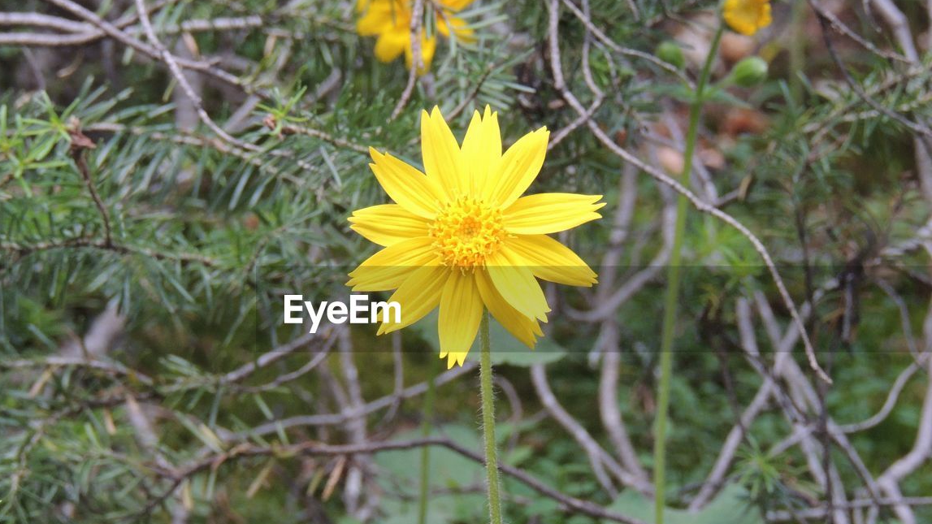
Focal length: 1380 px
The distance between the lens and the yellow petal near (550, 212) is 30cm.
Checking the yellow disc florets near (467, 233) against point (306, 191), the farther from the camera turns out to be point (306, 191).
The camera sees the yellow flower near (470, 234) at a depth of 29cm.
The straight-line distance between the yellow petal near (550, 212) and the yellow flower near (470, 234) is 2cm.
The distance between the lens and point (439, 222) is 30cm.
